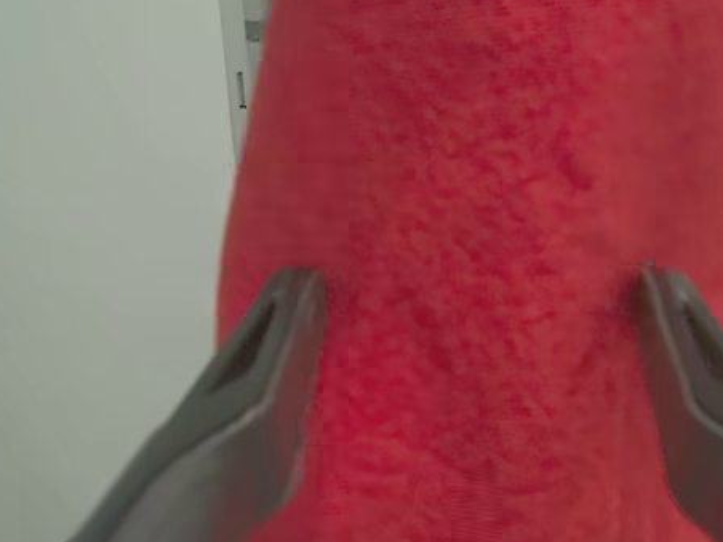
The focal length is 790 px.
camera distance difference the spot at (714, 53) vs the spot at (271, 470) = 23 mm
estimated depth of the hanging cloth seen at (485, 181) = 112 mm
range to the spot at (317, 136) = 116 mm
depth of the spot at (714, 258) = 120 mm
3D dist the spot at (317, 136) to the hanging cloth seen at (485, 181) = 26 mm
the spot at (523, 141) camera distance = 111 mm
